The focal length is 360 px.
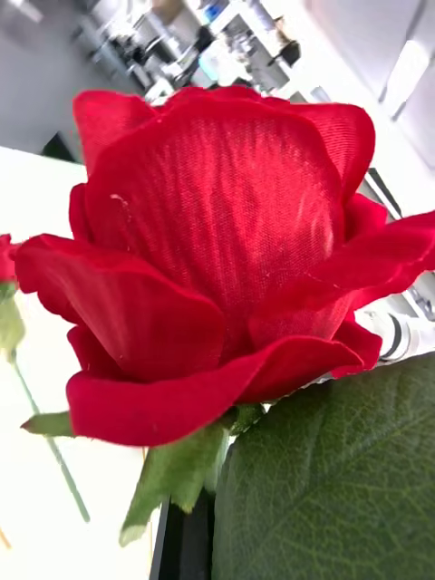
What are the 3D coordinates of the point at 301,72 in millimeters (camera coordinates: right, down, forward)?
(1219, -3096, 5007)

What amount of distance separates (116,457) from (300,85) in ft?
18.82

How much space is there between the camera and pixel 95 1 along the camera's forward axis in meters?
4.95

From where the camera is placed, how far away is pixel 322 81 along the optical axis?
4964 mm

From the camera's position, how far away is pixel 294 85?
504.4 cm

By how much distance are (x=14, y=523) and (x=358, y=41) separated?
5588 millimetres

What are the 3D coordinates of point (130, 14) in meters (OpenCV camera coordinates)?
(-1.223, -3.946, 5.026)

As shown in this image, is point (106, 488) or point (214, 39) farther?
point (214, 39)

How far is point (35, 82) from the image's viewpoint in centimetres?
277.1

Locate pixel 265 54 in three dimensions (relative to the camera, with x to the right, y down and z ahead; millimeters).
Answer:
(712, -3394, 5064)

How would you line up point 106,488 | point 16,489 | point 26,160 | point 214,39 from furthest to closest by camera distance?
1. point 214,39
2. point 26,160
3. point 106,488
4. point 16,489

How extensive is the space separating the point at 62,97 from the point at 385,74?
12.635 feet

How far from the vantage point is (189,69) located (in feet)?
6.74

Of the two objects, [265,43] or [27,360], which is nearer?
[27,360]

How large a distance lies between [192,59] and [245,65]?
1.033 ft

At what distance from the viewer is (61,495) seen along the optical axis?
1.086 feet

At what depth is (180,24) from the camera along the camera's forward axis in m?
5.29

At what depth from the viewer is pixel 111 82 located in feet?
14.69

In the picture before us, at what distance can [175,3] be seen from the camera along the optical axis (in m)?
5.25

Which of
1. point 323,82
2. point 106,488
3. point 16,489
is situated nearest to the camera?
point 16,489

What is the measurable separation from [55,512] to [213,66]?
86.43 inches

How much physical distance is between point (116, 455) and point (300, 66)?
5847 mm

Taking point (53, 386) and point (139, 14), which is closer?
point (53, 386)
